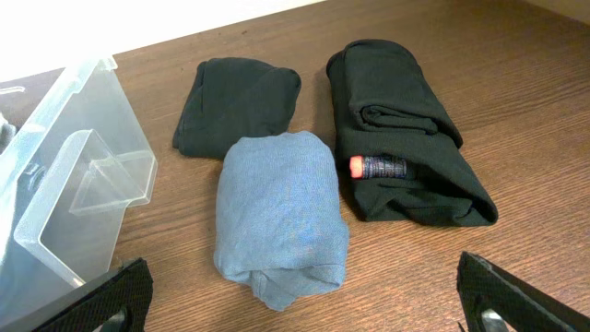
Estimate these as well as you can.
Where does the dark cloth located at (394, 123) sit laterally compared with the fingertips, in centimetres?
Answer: Roughly 8.7 cm right.
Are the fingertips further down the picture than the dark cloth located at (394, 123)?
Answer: Yes.
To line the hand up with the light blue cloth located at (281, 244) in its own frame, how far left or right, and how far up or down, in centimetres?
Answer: Go 0.7 cm left and 4.9 cm down.
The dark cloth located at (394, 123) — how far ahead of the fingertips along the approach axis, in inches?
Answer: About 7.0 in.
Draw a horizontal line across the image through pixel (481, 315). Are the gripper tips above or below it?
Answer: The gripper tips appear above pixel (481, 315) in the image.
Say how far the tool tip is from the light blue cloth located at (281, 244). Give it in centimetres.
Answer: About 8.9 cm straight-line.
